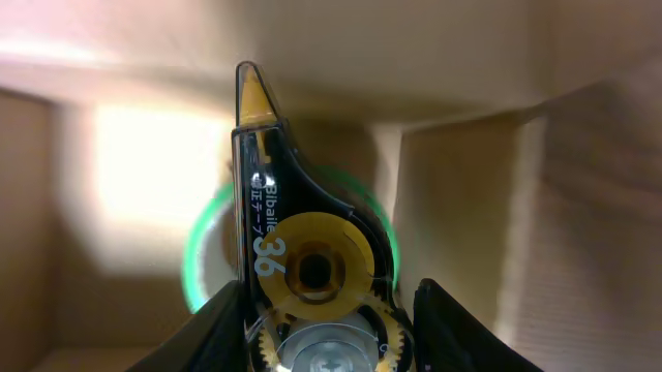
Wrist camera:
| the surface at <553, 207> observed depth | 8.3 inches |
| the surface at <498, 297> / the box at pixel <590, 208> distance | 3.3 inches |
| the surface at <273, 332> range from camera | 3.1 inches |
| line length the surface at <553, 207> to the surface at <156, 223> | 9.3 inches |
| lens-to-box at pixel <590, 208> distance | 8.5 inches |
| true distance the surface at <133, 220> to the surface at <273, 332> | 5.2 inches |
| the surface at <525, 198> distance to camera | 8.2 inches |
